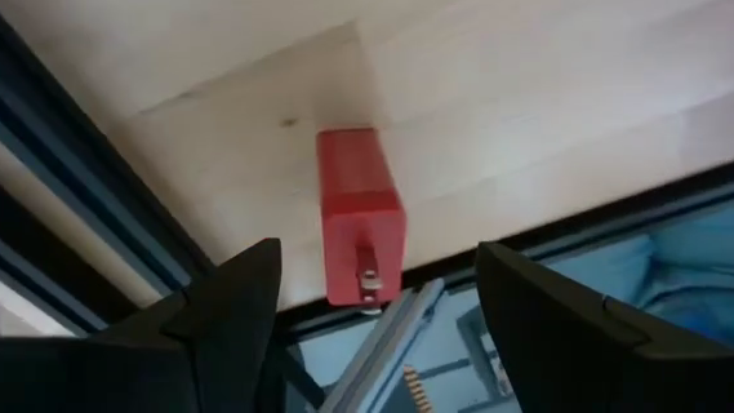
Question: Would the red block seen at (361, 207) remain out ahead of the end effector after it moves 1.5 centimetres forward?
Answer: Yep.

